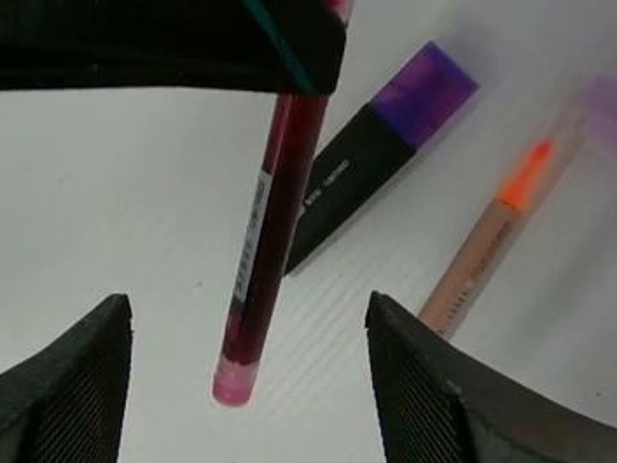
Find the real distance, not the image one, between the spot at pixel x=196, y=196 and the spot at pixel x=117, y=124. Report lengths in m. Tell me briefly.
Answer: The spot at pixel x=196, y=196 and the spot at pixel x=117, y=124 are 0.059 meters apart.
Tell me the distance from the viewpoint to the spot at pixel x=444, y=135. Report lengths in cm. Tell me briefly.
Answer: The z-distance from the camera to the spot at pixel x=444, y=135 is 25.9 centimeters.
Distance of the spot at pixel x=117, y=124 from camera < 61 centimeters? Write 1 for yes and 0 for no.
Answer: 1
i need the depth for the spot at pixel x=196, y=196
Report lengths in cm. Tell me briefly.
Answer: From the lens, the spot at pixel x=196, y=196 is about 30.0 centimeters away.
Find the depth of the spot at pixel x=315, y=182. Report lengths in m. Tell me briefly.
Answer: From where the picture was taken, the spot at pixel x=315, y=182 is about 0.263 meters away.
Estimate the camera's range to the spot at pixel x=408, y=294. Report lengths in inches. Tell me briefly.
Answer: In this image, the depth of the spot at pixel x=408, y=294 is roughly 10.2 inches.
